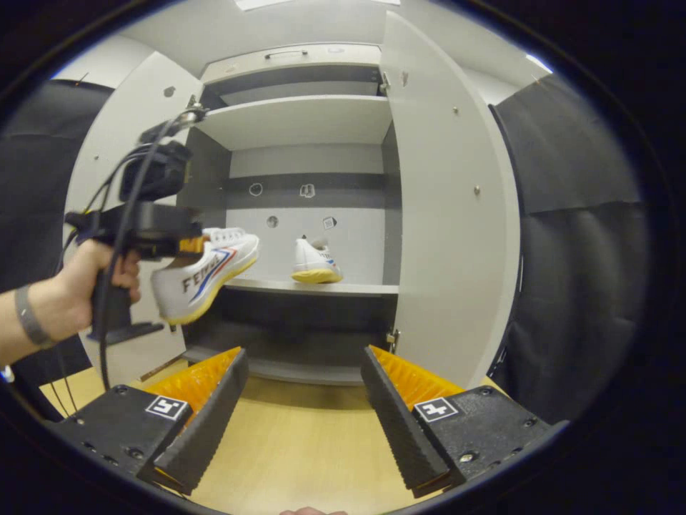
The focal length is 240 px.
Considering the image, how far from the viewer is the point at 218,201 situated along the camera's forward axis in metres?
0.598

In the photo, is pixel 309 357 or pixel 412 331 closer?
pixel 412 331

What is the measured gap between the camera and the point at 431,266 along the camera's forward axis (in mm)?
264

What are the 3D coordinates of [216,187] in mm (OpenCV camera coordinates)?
(-369, -243, 576)

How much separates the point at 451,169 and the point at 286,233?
541 millimetres

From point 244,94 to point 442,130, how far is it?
0.664 m

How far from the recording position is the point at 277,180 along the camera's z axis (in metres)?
0.656

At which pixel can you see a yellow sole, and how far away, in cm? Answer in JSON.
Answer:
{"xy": [314, 279], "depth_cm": 37.5}

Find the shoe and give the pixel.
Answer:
(206, 272)

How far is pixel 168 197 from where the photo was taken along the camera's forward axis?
365mm

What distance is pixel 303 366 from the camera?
1.389 feet

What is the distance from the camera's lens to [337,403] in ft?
1.442

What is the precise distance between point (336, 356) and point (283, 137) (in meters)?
0.701

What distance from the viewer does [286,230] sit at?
2.174 ft

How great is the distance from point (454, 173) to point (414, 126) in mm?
154

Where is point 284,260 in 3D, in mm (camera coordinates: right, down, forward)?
(-174, 11, 667)

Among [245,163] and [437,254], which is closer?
[437,254]

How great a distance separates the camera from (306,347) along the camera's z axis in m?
0.506

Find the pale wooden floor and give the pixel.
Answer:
[302,443]

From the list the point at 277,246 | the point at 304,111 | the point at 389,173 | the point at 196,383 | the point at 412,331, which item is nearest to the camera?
the point at 196,383
